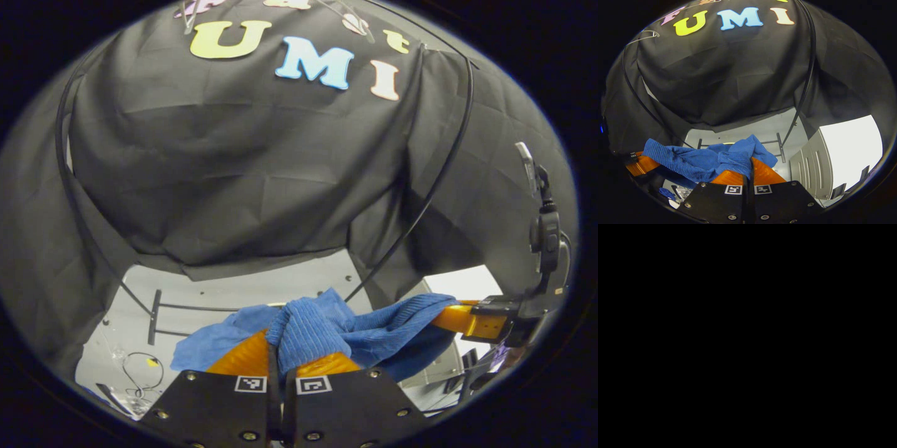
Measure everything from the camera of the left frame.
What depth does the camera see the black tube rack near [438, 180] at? 42.2 centimeters
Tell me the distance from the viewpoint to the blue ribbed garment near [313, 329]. 9.8 centimeters
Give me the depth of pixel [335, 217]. 111.5 centimeters
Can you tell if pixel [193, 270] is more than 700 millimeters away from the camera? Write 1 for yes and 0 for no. 1
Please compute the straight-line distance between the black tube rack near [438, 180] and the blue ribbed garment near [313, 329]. 52.5 centimeters
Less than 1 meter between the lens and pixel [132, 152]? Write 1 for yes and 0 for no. 1
